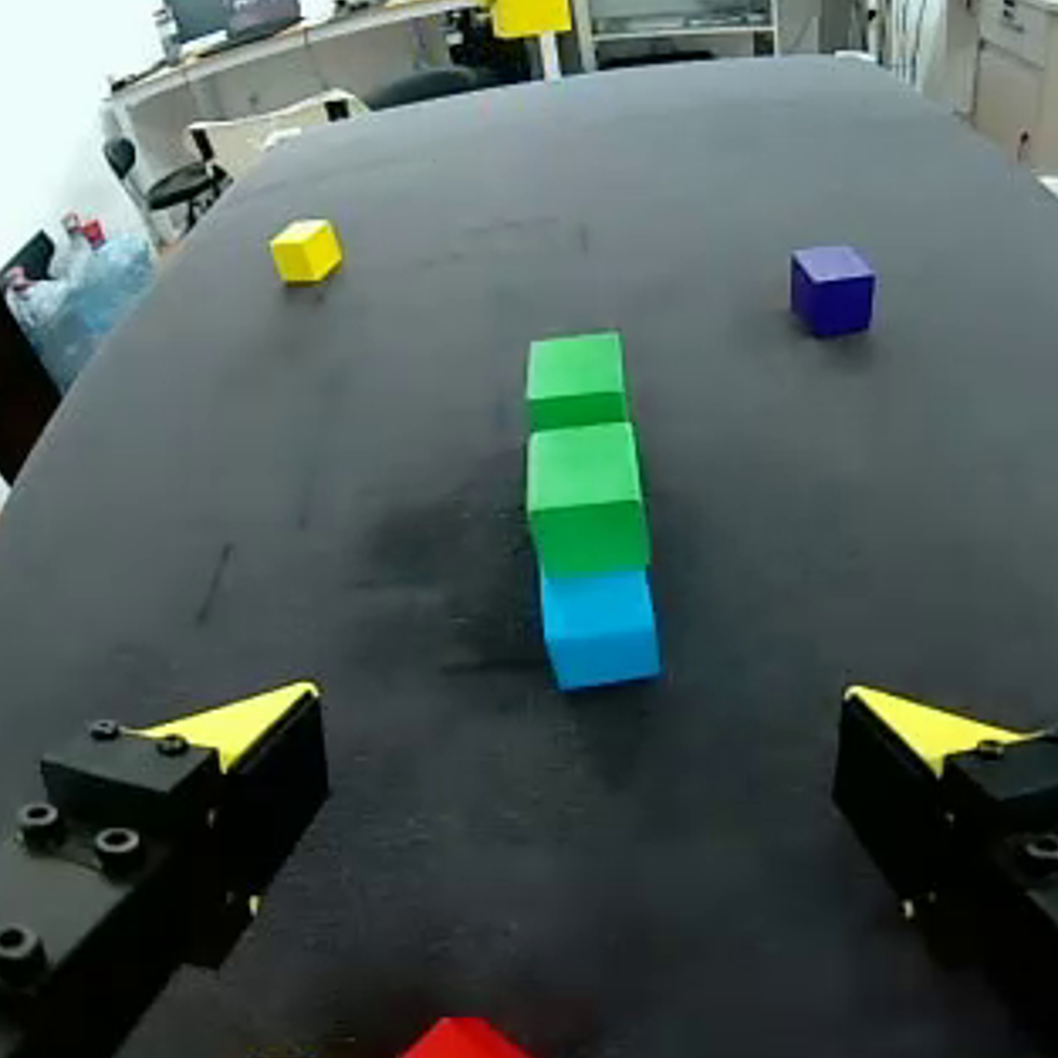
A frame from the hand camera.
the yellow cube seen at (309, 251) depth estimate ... 41.5 centimetres
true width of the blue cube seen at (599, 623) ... 3.0 centimetres
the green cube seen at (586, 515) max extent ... 4.1 centimetres
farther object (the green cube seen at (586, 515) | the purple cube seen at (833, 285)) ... the purple cube
